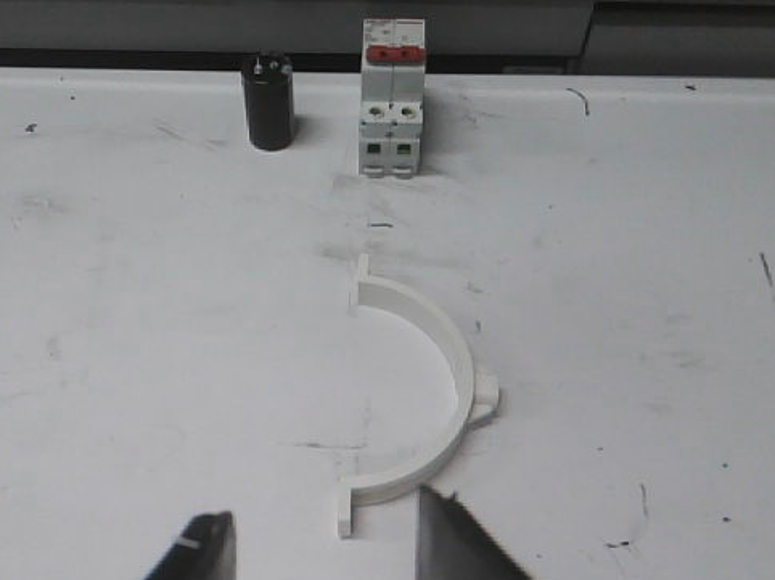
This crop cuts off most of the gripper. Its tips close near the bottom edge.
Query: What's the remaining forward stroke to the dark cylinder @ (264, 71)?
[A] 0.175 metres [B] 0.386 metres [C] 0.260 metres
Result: B
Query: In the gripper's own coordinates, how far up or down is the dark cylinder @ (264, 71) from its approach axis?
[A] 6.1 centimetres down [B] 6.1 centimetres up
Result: B
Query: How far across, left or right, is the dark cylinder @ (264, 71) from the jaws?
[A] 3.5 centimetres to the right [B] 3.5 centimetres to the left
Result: B
